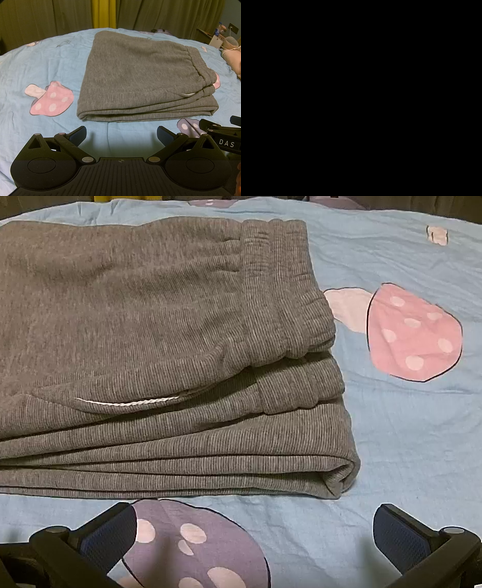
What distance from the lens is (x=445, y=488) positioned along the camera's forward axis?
0.227m

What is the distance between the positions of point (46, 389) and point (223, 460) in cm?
10.5

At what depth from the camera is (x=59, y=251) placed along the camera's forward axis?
0.289 m

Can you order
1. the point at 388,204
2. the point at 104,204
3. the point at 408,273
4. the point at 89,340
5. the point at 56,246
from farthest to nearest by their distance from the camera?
the point at 388,204
the point at 104,204
the point at 408,273
the point at 56,246
the point at 89,340

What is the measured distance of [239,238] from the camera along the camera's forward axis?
27.8cm

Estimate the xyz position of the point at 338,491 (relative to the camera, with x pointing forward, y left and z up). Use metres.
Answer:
(0.218, -0.058, -0.059)

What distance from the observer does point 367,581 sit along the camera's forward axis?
184 mm

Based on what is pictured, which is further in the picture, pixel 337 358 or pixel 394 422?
pixel 337 358

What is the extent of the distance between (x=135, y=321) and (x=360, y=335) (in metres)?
0.191

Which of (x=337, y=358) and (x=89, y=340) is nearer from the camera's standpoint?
(x=89, y=340)

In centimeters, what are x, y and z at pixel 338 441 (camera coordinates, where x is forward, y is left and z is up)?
(20.5, -5.3, -2.7)

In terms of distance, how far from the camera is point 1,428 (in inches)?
7.13

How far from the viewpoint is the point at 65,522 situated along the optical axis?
7.76 inches

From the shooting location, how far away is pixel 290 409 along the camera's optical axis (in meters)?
0.225

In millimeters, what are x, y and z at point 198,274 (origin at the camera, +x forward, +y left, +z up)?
(265, 30, 84)

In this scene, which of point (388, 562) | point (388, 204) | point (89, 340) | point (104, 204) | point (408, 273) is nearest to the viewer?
point (388, 562)

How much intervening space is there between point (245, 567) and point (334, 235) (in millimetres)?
436

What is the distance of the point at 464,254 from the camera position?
0.474 meters

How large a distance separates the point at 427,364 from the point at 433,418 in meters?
0.059

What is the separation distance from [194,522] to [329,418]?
0.096m

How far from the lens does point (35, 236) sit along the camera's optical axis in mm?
302

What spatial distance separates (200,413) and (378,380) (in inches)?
6.19
